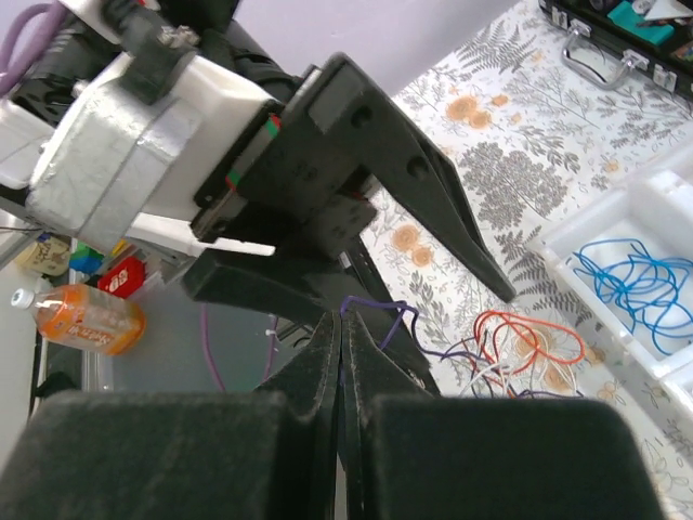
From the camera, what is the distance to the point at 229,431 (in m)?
0.03

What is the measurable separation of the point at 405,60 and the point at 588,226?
457mm

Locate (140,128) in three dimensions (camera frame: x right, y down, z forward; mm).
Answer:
(-51, -33, 104)

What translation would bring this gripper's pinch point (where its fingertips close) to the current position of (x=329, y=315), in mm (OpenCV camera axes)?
(-4, -3, -13)

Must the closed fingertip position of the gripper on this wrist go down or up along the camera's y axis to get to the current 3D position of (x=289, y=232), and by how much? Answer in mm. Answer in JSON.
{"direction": "up", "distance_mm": 34}

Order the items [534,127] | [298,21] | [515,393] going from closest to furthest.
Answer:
[515,393] < [534,127] < [298,21]

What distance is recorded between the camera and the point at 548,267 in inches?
15.81

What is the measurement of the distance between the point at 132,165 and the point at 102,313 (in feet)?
2.36

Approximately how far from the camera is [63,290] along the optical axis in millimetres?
691

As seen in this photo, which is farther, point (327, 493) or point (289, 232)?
point (289, 232)

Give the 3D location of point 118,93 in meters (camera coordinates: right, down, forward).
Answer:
(-0.056, -0.042, 0.103)

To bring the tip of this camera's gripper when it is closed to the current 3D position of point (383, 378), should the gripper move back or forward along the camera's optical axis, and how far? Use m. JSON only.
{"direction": "back", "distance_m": 0.063}

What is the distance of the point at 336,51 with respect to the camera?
678 millimetres

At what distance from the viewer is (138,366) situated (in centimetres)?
75.4

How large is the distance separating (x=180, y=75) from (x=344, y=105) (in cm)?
4.9

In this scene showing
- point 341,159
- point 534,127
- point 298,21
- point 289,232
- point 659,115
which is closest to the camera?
point 341,159

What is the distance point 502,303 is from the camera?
483mm

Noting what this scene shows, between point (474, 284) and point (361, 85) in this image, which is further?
point (474, 284)

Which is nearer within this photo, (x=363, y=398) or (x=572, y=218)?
(x=363, y=398)

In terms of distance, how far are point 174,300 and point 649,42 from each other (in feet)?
2.60

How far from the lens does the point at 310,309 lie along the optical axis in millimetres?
189

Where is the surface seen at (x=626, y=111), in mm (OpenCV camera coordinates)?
(335, -184, 504)

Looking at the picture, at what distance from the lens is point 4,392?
203.0 cm

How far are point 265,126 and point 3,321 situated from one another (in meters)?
2.60

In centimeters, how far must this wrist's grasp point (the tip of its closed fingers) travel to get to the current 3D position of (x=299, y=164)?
6.1

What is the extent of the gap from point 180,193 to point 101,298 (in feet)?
2.24

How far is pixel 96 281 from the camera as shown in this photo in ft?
2.95
